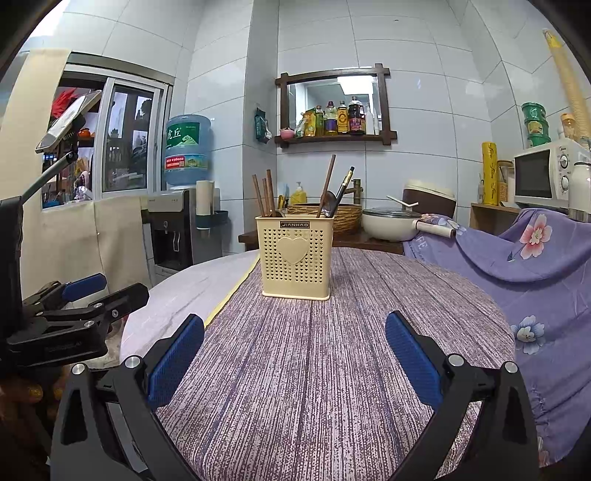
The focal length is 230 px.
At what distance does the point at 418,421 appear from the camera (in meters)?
0.14

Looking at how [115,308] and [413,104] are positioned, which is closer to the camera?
[115,308]

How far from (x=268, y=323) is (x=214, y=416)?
0.19 metres

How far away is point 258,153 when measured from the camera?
1.24 metres

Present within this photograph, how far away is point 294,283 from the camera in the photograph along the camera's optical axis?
427 mm

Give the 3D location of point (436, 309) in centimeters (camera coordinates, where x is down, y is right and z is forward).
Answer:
(11.0, 25.6, 34.6)

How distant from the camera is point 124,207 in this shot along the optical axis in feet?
3.07

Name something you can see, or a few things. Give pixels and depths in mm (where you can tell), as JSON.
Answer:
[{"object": "dark spoon", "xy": [329, 204], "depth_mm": 420}, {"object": "pot", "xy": [392, 222], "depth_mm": 872}, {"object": "floral purple sheet", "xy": [536, 266]}]

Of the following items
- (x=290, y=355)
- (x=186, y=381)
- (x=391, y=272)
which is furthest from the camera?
(x=391, y=272)

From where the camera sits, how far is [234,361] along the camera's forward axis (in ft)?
0.83

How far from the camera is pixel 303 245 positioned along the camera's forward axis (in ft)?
1.32

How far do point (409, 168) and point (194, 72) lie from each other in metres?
1.56

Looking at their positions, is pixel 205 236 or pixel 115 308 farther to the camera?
pixel 205 236

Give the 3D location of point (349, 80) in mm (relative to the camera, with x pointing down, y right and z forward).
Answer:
(-1101, 354, 1157)

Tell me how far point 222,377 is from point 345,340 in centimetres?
17.1

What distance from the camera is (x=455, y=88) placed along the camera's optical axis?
2.950 feet

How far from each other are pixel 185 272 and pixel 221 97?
108.4cm

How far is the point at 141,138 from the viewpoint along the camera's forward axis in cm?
102.4
